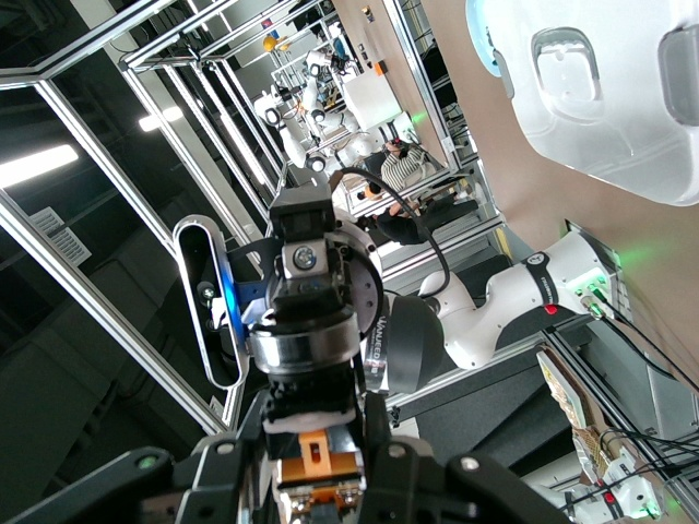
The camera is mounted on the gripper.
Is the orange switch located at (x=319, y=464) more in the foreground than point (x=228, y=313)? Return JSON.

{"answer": true}

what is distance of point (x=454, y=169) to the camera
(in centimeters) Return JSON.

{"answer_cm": 236.1}

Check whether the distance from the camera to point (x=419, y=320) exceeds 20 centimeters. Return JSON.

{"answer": true}

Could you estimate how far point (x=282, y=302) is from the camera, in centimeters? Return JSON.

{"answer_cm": 14.4}

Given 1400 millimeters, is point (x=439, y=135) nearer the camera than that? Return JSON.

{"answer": false}

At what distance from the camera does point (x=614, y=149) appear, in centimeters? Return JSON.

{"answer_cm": 40.4}

